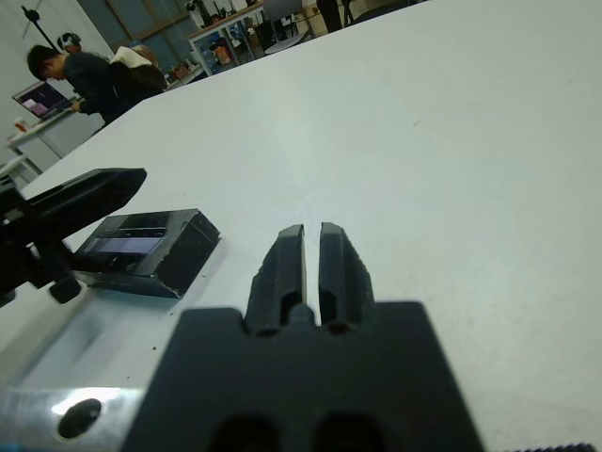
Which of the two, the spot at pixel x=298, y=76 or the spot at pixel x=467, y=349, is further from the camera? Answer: spot at pixel x=298, y=76
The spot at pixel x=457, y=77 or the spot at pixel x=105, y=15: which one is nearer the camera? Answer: spot at pixel x=457, y=77
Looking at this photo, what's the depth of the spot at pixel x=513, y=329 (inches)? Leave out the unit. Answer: 4.0
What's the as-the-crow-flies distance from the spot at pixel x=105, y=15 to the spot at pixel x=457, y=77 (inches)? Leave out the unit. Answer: 201.2
